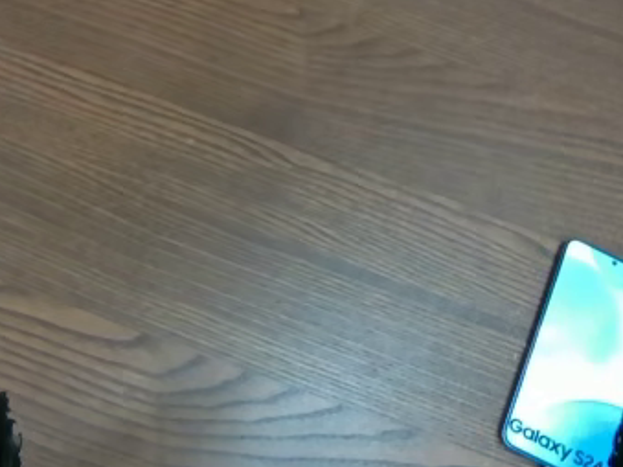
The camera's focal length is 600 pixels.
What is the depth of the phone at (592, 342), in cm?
42.0
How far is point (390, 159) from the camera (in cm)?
44.3
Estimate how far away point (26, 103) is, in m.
0.423
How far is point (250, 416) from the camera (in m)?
0.368
